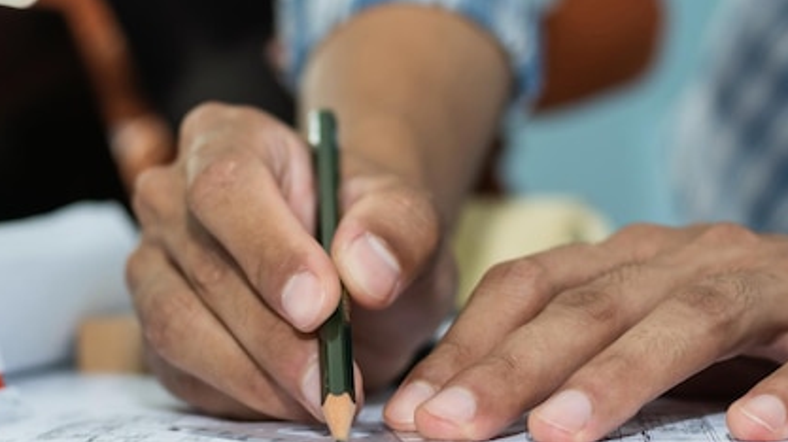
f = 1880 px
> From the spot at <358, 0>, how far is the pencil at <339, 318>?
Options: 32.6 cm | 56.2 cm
32.6 cm
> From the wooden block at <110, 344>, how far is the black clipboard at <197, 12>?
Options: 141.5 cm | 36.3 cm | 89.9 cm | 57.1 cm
36.3 cm
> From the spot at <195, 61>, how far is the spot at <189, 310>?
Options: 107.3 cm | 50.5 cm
50.5 cm
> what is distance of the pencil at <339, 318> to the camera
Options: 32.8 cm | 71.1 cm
71.1 cm
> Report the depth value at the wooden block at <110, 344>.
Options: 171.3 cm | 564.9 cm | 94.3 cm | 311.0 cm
94.3 cm
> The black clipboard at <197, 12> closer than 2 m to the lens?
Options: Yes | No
Yes
